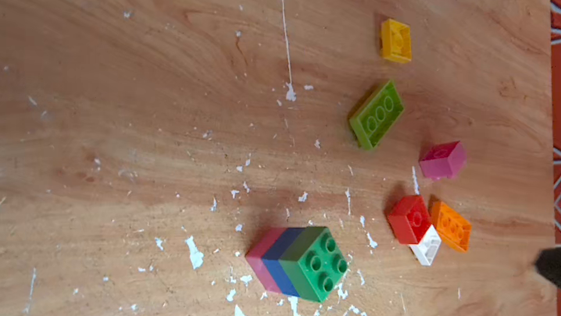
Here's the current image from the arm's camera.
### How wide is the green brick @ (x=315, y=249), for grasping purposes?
Measured across, the green brick @ (x=315, y=249) comes to 3.4 centimeters.

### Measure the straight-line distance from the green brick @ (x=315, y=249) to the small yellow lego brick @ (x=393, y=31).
A string stretched from the green brick @ (x=315, y=249) to the small yellow lego brick @ (x=393, y=31) would measure 24.6 centimeters.

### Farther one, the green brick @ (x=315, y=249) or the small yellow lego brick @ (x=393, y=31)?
Checking the green brick @ (x=315, y=249) against the small yellow lego brick @ (x=393, y=31), the farther from the camera turns out to be the small yellow lego brick.

